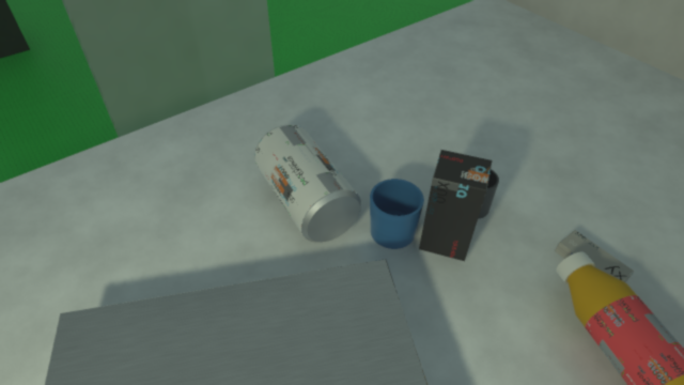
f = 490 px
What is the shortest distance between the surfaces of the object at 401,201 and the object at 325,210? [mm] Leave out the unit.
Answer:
9
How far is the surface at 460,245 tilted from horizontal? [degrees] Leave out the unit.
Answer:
90
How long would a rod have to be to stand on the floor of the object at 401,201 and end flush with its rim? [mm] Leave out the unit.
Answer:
42
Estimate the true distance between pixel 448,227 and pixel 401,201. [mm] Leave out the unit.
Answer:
66
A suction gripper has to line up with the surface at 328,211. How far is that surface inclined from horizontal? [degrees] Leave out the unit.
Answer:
90
